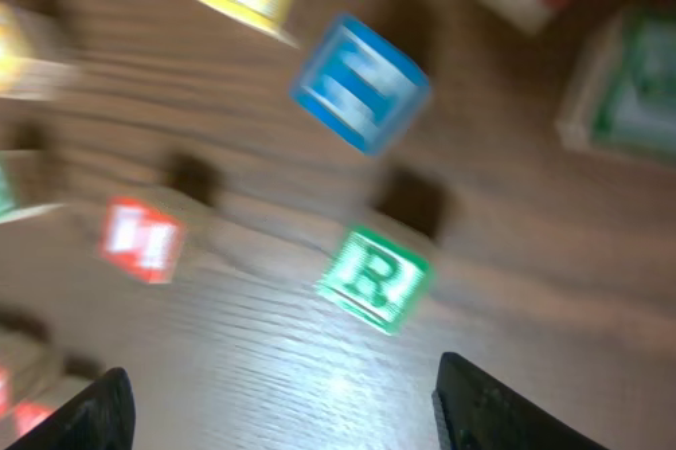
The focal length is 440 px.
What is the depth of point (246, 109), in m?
0.181
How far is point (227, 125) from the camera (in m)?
0.186
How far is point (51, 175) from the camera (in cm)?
22.7
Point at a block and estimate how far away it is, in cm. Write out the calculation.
Pixel: (360, 86)
Edges: (331, 128), (392, 46)
Size in pixels = √((392 − 331)² + (128 − 46)²) = 102 px
True size ≈ 3.0 cm
Distance = focal length × true size ÷ size in pixels = 440 × 3.0 ÷ 102 = 12.9 cm
